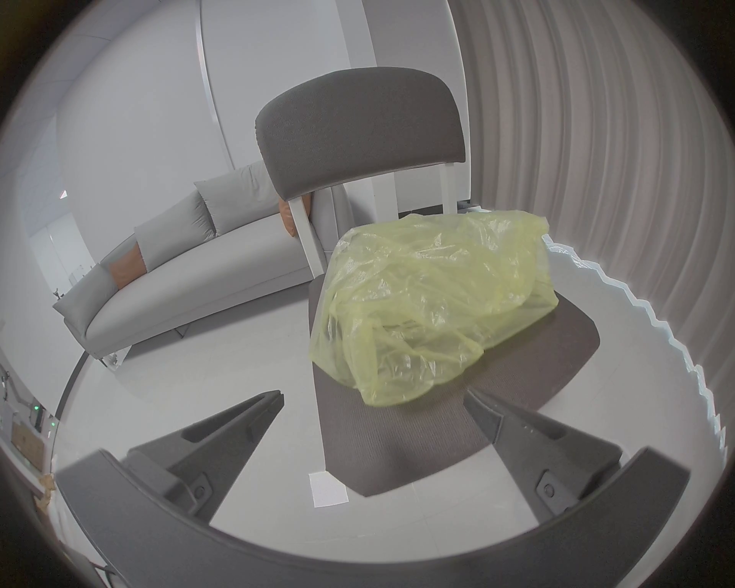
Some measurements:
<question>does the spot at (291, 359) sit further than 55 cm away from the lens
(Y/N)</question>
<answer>Y</answer>
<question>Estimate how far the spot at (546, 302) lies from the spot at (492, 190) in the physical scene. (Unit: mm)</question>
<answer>Approximately 1855 mm</answer>
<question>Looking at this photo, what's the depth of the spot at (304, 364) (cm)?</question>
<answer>Approximately 75.2 cm</answer>
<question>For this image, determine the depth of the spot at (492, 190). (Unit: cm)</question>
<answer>Approximately 146.9 cm</answer>
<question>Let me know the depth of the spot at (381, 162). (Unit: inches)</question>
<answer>Approximately 12.2 in</answer>
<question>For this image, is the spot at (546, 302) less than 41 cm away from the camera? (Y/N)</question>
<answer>Y</answer>
